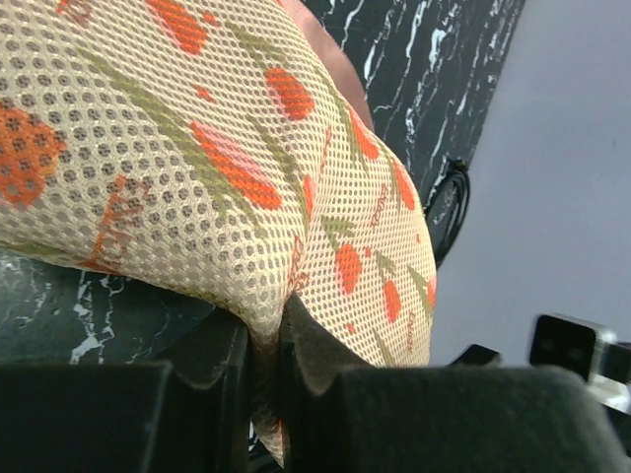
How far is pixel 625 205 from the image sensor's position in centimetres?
58.7

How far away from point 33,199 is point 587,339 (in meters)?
0.334

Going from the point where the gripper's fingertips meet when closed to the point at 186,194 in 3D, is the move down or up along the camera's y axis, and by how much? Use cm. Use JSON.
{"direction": "up", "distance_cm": 2.9}

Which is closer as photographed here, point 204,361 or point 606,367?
point 204,361

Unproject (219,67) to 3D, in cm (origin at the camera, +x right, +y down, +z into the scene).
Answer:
(-3.0, -5.2, 12.8)

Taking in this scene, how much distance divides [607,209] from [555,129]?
0.133 m

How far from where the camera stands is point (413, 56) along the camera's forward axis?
406 mm

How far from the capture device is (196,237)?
0.311 ft

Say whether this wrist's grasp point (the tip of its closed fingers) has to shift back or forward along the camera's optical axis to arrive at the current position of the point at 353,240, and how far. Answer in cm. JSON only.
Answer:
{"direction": "forward", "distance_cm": 3.8}

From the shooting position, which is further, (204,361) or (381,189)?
(381,189)

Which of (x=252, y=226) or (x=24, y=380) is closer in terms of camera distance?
(x=24, y=380)

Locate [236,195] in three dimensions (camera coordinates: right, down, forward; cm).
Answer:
(-2.0, -1.0, 10.3)

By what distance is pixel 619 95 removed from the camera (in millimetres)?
612

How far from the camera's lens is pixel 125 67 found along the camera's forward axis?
9.8 cm

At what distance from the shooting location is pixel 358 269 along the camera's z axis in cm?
19.1

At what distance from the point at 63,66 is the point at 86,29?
0.052 ft

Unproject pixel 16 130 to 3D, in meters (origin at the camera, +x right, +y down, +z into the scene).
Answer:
(-0.060, -0.021, 0.079)

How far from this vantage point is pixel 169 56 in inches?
4.49

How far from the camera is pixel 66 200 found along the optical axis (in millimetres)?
85

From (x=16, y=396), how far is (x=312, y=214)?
0.126 m

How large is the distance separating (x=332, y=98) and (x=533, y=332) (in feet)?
0.841

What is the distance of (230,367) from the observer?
0.075 metres

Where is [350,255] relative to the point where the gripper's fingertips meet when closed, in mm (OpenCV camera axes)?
(32, -11, 37)

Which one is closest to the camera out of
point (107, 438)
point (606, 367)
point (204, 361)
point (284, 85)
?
point (107, 438)

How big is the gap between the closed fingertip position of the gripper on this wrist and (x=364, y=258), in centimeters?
6.2

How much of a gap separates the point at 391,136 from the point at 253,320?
34.1 centimetres

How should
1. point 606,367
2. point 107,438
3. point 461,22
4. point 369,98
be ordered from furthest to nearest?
point 461,22, point 369,98, point 606,367, point 107,438
